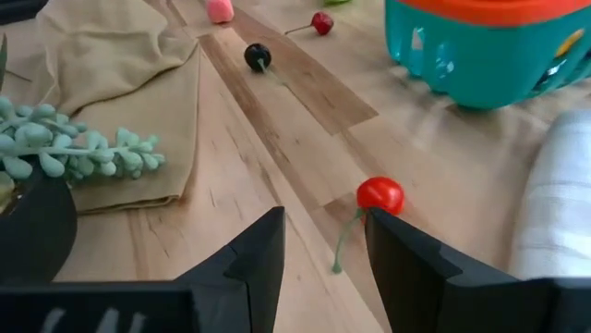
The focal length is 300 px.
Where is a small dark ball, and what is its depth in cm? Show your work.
Location: (257, 54)
Edges: (247, 46), (267, 67)
Apparent span = √((267 - 247)² + (67 - 46)²) = 29 px
Actual span ≈ 2.5 cm
Distance from the camera = focal length · actual span / apparent span = 300 · 2.5 / 29 = 25.9 cm
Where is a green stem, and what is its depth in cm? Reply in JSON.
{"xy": [337, 268], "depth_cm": 14.6}
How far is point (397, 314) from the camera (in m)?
0.080
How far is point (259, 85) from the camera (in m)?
0.264
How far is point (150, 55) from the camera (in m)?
0.277
